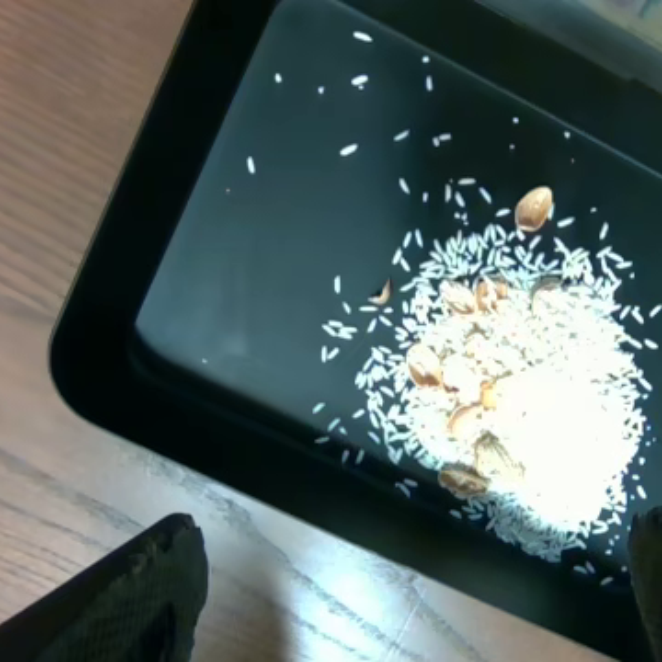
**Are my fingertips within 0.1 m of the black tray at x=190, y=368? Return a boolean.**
False

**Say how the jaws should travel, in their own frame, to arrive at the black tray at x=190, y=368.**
Left: 0.093 m; down: 0.051 m; forward: 0.146 m

